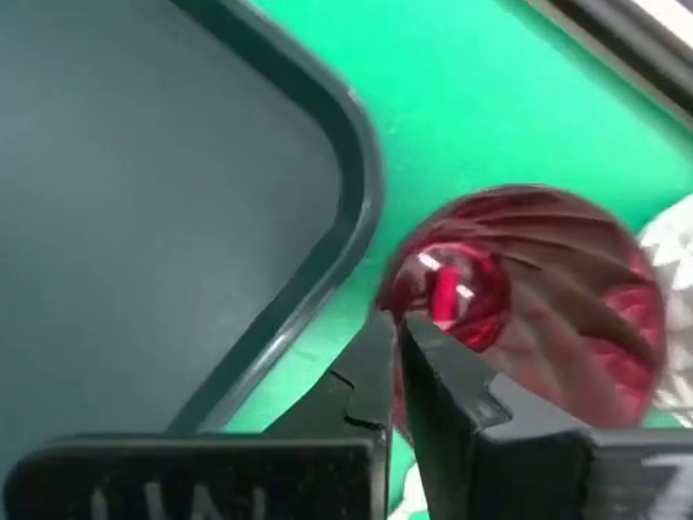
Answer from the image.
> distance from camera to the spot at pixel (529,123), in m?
That's 0.237 m.
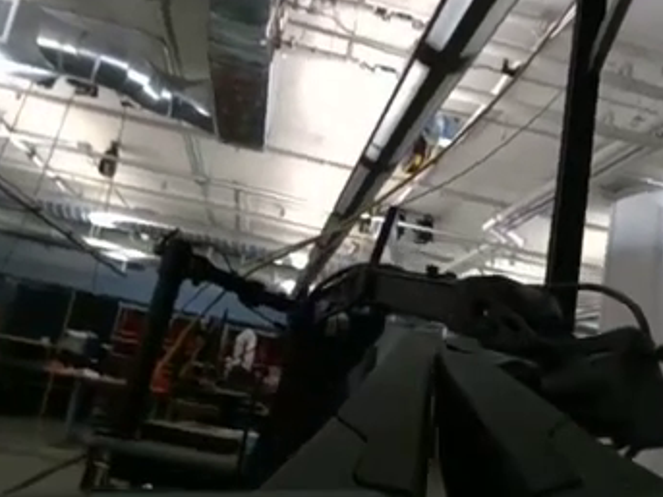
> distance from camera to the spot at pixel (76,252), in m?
That's 5.288 m.
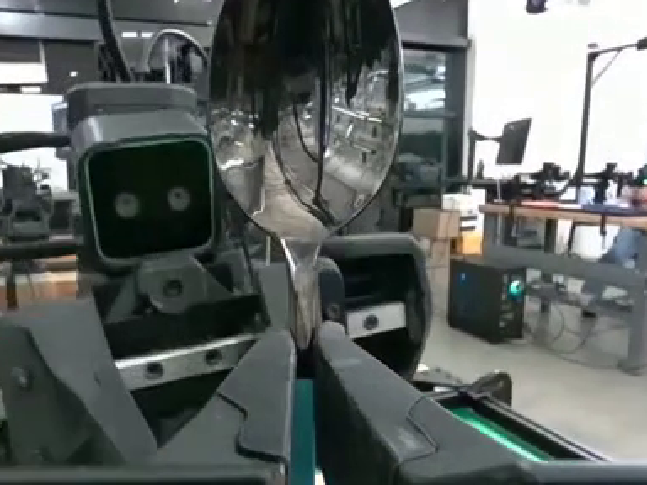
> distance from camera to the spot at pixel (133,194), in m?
That's 0.168 m.
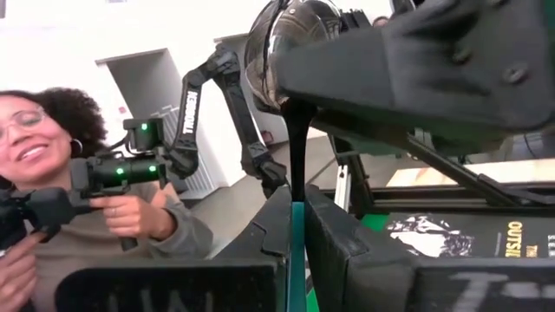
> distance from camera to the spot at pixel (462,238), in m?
That's 0.354 m.
